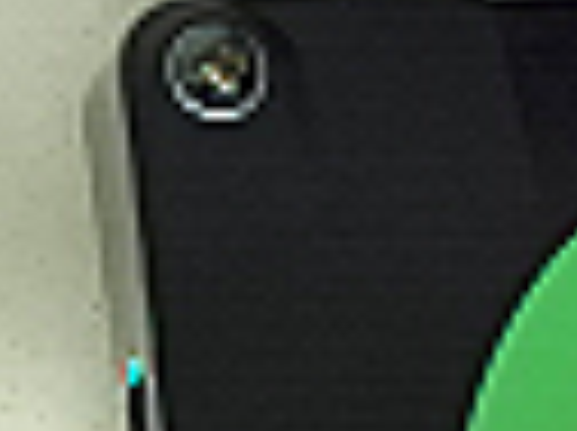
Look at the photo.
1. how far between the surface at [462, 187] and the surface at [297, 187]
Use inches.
3.6 inches
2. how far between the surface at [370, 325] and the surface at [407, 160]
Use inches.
3.8 inches
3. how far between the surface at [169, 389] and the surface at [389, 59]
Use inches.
8.7 inches
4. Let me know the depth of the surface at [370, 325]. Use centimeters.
Approximately 42.5 centimeters.
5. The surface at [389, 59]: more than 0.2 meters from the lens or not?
Yes.
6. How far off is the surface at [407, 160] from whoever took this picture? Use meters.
It's 0.458 meters away.
